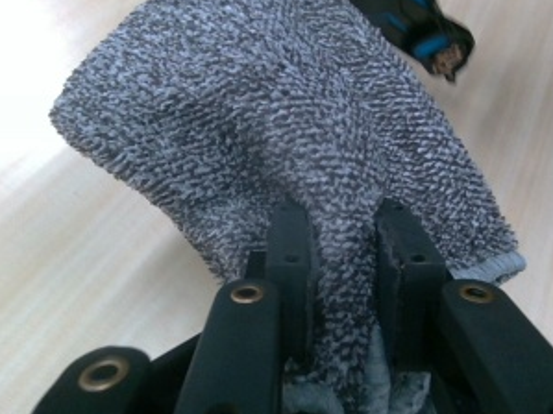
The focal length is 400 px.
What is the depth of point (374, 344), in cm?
8.7
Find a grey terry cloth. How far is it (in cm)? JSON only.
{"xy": [243, 102], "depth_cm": 9.9}
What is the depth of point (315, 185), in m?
0.095
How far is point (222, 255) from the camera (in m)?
0.107
